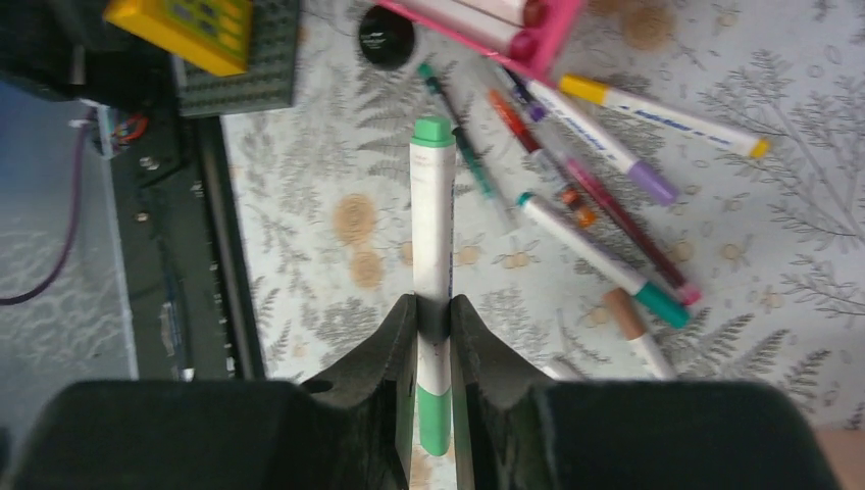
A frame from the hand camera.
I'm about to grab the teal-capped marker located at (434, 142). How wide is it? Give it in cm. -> 1.1cm, roughly.
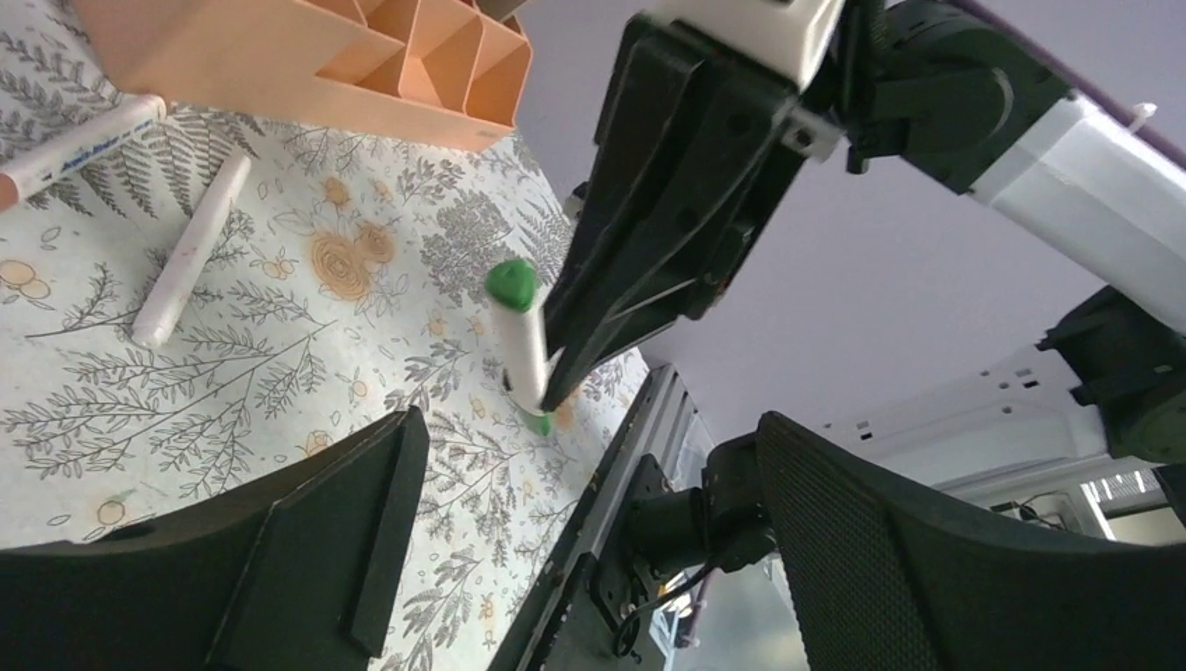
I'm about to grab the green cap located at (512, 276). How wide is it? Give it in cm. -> 1.2cm, roughly.
